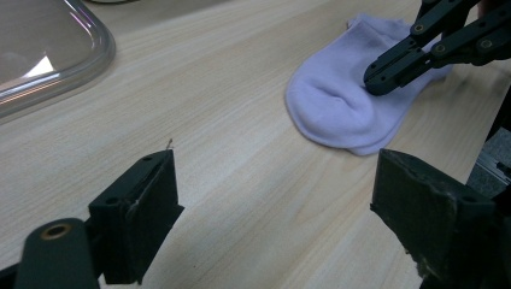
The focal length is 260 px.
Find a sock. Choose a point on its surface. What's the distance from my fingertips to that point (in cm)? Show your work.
Where the fingertips would meet: pixel (277, 162), depth ≈ 11.4 cm
Sock: pixel (350, 119), depth ≈ 17.2 cm
Ahead = object depth − fingertip depth = 17.2 − 11.4 = 5.8 cm
Right of the fingertips ≈ 5.3 cm
Down from the fingertips ≈ -2.4 cm
Distance = √(ahead² + right² + down²) = √(5.8² + 5.3² + (-2.4)²) = 8.2 cm
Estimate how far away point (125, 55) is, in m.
0.170
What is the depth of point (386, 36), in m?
0.245
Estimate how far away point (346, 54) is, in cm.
21.8
